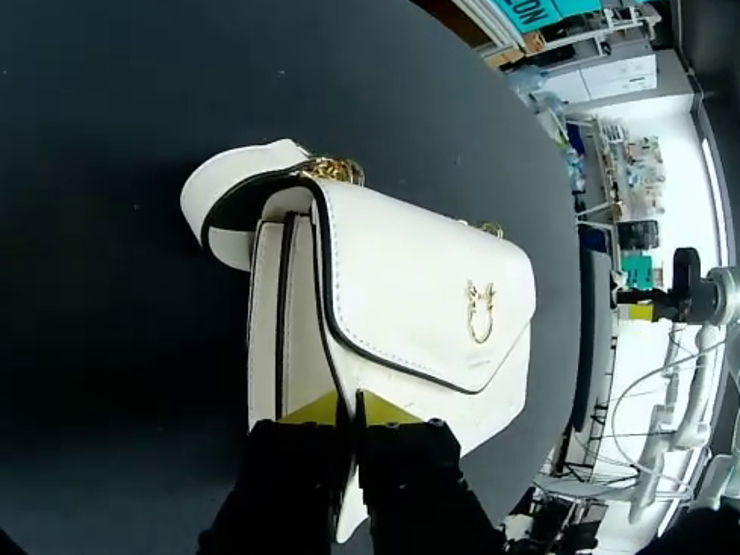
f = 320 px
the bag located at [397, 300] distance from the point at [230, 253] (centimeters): 7
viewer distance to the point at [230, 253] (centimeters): 13
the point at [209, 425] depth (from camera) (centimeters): 12
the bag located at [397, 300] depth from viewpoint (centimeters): 11
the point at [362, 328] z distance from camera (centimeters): 10
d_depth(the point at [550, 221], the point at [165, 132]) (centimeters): 38
